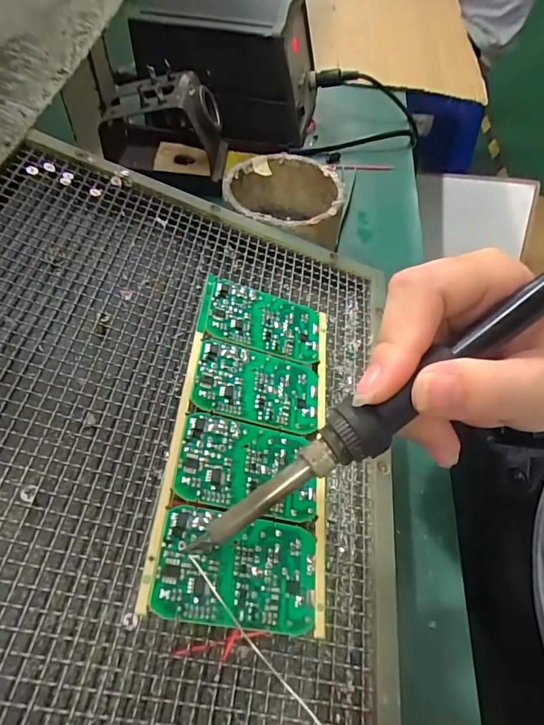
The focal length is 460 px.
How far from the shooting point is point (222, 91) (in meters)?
0.430

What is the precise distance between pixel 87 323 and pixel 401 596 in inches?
8.00

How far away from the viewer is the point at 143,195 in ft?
0.922

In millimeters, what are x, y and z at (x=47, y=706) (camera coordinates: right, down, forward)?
(-71, 109, 145)

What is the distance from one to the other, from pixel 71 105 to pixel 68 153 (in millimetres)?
177

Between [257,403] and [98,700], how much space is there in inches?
4.78

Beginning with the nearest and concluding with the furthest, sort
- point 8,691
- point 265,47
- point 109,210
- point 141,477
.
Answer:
point 8,691
point 141,477
point 109,210
point 265,47

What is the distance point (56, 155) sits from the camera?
10.58 inches

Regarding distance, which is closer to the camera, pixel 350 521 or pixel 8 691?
pixel 8 691

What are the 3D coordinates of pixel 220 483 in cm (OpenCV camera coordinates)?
(-2.1, 4.8, 18.4)

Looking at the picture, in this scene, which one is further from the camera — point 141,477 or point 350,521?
point 350,521

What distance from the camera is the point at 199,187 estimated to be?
1.345 feet

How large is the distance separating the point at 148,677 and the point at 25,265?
0.620 ft

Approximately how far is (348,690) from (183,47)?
473 mm

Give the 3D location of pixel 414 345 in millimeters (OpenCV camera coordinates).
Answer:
(48, -6, 156)

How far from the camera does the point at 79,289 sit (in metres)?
0.233

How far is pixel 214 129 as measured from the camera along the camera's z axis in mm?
383

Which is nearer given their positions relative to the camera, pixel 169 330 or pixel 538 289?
pixel 538 289

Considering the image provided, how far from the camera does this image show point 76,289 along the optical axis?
23.2 cm

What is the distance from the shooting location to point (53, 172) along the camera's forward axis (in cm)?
26.4

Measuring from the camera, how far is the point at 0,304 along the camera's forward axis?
0.212 metres

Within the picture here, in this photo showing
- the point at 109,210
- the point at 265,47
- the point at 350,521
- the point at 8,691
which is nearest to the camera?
the point at 8,691

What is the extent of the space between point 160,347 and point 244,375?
49 millimetres
